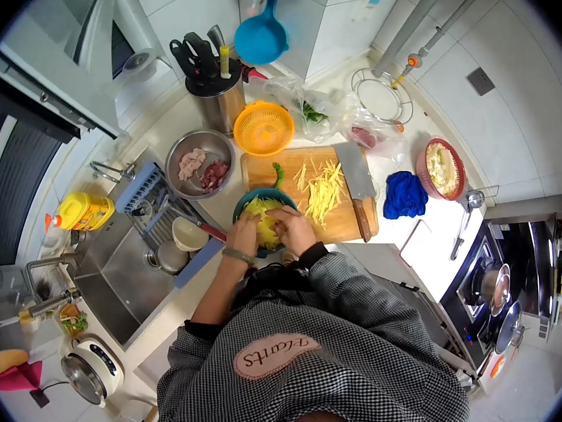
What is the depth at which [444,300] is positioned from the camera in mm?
656

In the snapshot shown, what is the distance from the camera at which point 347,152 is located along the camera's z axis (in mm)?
643

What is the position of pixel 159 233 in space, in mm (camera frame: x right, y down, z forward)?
(-430, 74, 677)

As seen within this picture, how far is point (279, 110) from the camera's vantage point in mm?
595

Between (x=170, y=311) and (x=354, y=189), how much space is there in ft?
2.271

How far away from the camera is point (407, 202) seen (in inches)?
25.88

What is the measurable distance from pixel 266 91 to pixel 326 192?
32.6cm

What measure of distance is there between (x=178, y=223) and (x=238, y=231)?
354 millimetres

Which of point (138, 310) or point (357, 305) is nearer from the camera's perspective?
point (357, 305)

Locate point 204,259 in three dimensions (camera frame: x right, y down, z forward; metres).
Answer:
(-0.227, 0.141, 0.601)

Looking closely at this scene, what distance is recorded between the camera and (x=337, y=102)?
24.28 inches

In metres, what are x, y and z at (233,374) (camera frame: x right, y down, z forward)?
(-0.063, 0.216, 0.222)

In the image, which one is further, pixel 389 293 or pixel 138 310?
pixel 138 310

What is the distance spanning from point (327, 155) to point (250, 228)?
0.351m

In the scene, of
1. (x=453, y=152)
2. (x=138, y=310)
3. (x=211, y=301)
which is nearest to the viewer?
(x=211, y=301)

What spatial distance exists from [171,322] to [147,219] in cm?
36.9

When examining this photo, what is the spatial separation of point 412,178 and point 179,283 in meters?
0.861

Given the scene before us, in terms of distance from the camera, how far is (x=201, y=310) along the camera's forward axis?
1.166 feet

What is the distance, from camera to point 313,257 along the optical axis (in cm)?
44.9

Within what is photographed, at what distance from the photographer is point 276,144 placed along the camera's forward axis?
24.96 inches

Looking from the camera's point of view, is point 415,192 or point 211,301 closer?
point 211,301

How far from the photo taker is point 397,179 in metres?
0.660

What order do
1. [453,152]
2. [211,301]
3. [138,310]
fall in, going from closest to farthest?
[211,301], [453,152], [138,310]
